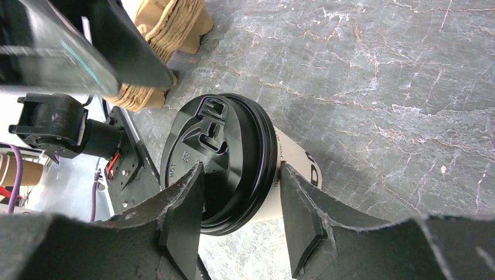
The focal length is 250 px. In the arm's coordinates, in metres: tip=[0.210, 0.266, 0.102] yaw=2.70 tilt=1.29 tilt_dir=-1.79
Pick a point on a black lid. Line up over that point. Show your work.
Black lid: pixel (236, 151)
Where the gripper would land: (243, 169)
Gap right in the image ≈ 0.010 m, after correcting for the viewing angle (in raw pixels, the point is left of the landing spot)
Gap up in the image ≈ 0.005 m
Image right, in the arm's axes = (cos(yaw), sin(yaw)) = (cos(2.70), sin(2.70)) = (-0.904, 0.427)
Image up, in the arm's axes = (-sin(yaw), cos(yaw)) = (-0.427, -0.904)
Move = gap right * image right + gap up * image up = 0.010 * (-0.904, 0.427) + 0.005 * (-0.427, -0.904) = (-0.011, 0.000) m
Goal = tip + move = (0.210, 0.266) + (-0.011, 0.000) = (0.199, 0.266) m
Length of the move = sqrt((-0.011)^2 + 0.000^2) = 0.011 m
Lined up to begin with (within 0.02 m)? 0.011 < 0.02, so yes
